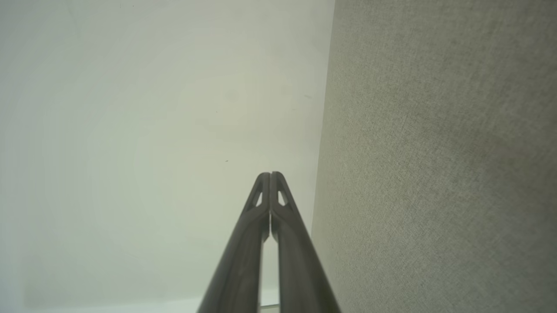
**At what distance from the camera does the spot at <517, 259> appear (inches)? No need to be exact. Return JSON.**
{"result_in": 4}

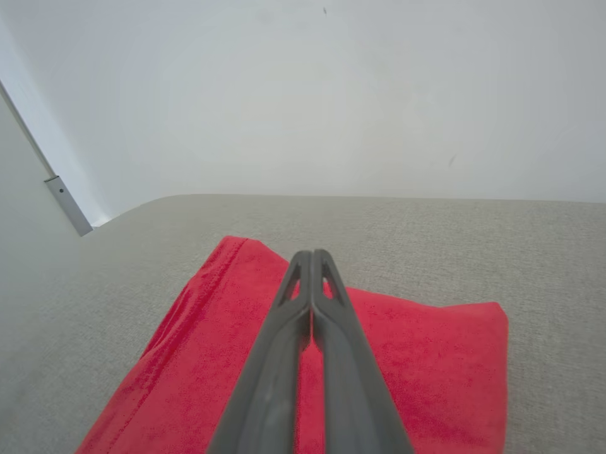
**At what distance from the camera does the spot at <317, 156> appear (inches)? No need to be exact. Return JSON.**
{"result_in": 25}

